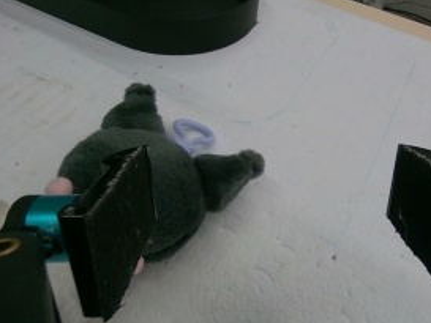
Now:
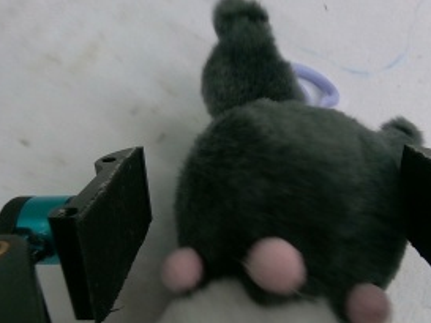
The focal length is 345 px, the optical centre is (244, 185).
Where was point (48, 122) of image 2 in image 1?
[32, 153]
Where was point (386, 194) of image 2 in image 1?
[176, 167]
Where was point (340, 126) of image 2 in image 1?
[149, 131]
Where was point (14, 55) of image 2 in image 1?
[24, 121]
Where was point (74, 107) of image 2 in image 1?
[49, 145]
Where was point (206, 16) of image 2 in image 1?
hidden
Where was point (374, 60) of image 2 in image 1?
[258, 115]
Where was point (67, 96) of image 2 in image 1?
[46, 140]
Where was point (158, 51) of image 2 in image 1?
hidden
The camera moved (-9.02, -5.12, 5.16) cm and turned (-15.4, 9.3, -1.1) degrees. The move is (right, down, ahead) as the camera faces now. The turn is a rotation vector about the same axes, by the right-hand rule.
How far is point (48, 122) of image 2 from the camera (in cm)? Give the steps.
In image 1: (32, 153)
Lens distortion: small
Corrected for the turn = (32, 153) rotated by (15.4, -9.3, 1.1) degrees = (-73, 37)
Parallax in x = -73 − 48 = -121 px
Pixels from centre = -73 − 244 = -317 px
Depth = (focal length × move right − pixels from centre × move ahead) / parallax = (345 × (-9.02) − (-317) × 5.16) / (-121) = (-3111.9 − (-1635.72)) / (-121) = -1476.18 / (-121) = 12.2 cm
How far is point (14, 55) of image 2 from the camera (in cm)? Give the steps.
In image 1: (24, 121)
Lens distortion: small
Corrected for the turn = (24, 121) rotated by (15.4, -9.3, 1.1) degrees = (-92, -6)
Parallax in x = -92 − 14 = -106 px
Pixels from centre = -92 − 244 = -336 px
Depth = (focal length × move right − pixels from centre × move ahead) / parallax = (345 × (-9.02) − (-336) × 5.16) / (-106) = (-3111.9 − (-1733.76)) / (-106) = -1378.14 / (-106) = 13.0 cm
